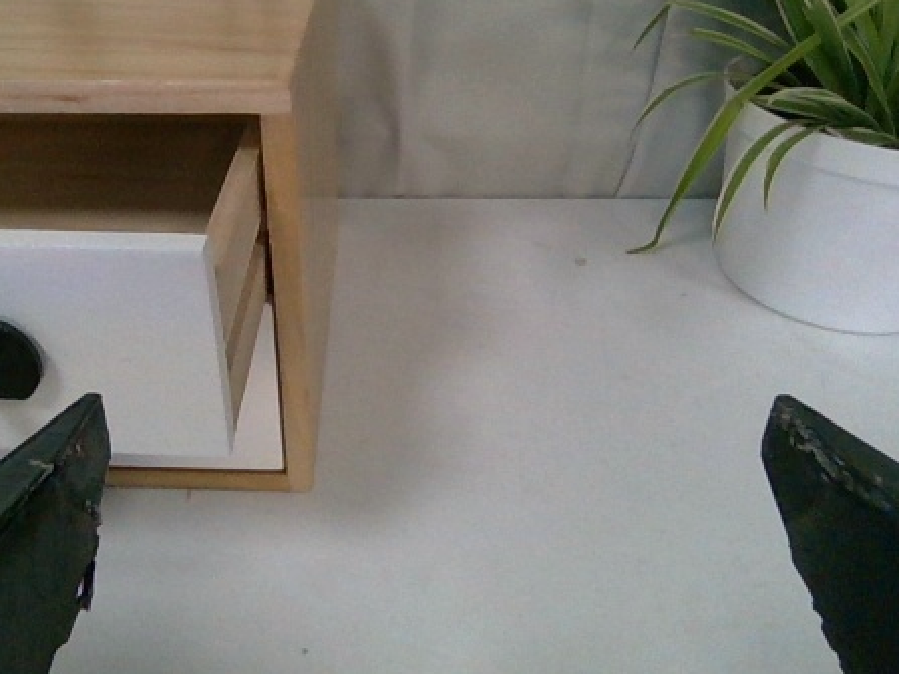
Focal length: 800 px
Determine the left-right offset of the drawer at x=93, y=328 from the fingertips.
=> 8.3 centimeters to the left
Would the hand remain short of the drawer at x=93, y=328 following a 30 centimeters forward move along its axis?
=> no
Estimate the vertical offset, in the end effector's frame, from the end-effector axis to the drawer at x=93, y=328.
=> 6.7 centimeters down
